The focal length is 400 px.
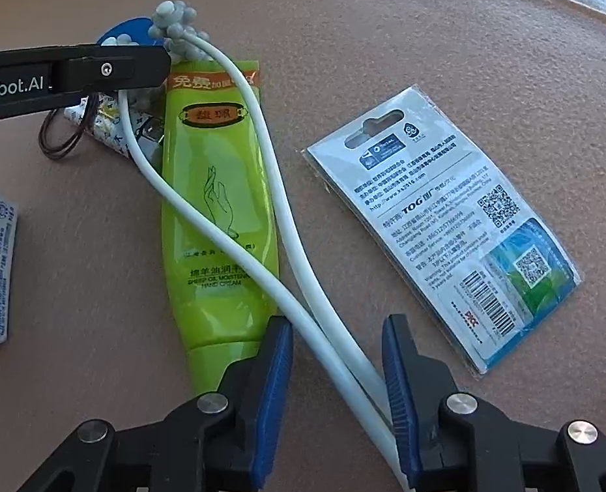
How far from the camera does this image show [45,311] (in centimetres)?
16.2

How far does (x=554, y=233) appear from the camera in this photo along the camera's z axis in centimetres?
13.6

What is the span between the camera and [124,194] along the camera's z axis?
174 millimetres

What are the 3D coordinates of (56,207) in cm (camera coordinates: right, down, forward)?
(-12.8, -1.8, 18.0)

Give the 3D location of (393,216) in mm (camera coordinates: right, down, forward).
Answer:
(32, -10, 141)

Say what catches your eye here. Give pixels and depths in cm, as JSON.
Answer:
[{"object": "table", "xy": [464, 32], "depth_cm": 17.5}]

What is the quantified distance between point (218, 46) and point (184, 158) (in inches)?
3.54

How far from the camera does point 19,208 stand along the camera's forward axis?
18.6cm

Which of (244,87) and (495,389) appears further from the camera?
(244,87)

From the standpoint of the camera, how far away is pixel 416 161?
14.8cm

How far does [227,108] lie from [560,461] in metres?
0.160

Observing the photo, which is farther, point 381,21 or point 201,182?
point 381,21

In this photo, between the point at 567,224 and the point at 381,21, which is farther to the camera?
the point at 381,21

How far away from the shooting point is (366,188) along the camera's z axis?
0.482 ft

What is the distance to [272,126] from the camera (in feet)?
0.565

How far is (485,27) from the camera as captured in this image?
0.575ft

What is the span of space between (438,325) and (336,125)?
0.305 ft

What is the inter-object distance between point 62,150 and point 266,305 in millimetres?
150
